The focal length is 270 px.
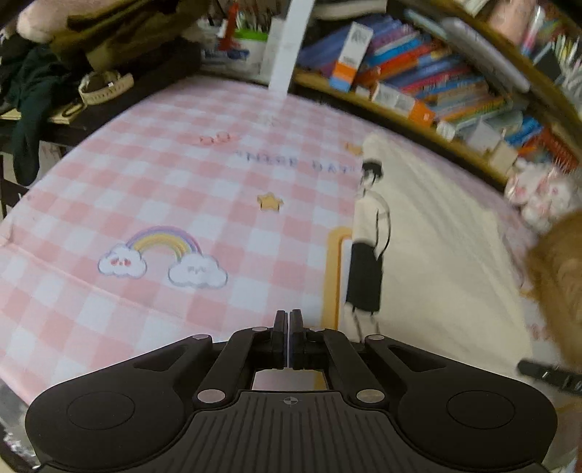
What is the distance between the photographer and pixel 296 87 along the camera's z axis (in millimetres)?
497

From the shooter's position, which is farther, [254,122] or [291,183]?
[254,122]

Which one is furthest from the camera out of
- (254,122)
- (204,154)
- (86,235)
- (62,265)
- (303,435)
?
(254,122)

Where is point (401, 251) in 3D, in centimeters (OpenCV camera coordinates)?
(10.1, 0.1, 23.6)

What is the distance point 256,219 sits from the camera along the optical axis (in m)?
0.243

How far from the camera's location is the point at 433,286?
210 millimetres

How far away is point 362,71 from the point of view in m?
0.481

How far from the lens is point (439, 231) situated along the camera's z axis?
259 mm

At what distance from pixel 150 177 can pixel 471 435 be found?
0.296 meters

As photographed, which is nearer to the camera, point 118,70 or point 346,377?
point 346,377

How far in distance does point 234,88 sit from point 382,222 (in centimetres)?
38.6

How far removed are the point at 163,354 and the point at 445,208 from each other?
0.322 m

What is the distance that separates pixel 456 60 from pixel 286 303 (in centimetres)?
61.6

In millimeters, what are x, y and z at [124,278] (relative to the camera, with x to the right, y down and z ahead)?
(-124, 21, 172)

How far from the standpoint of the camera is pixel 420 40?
39.5 cm

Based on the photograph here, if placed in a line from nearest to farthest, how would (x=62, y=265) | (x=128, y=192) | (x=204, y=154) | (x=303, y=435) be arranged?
(x=303, y=435), (x=62, y=265), (x=128, y=192), (x=204, y=154)

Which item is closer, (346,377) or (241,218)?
(346,377)

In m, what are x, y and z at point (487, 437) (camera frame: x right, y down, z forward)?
(0.042, 0.041, 0.036)

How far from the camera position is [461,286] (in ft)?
0.708

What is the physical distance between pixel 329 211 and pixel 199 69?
1.572 ft

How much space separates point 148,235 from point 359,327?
0.180 m

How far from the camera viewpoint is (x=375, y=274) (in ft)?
0.715

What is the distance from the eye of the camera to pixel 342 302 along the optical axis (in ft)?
0.689
